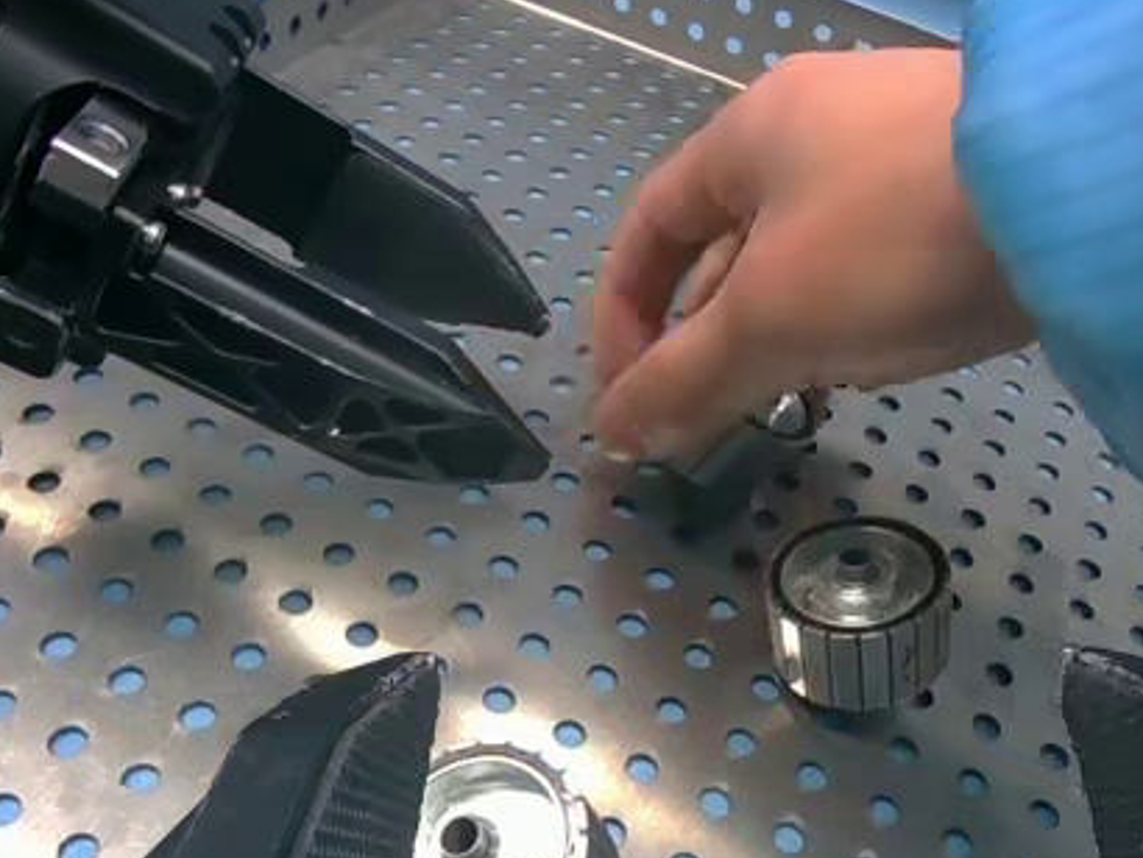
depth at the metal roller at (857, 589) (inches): 8.8
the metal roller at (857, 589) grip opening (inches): 1.5
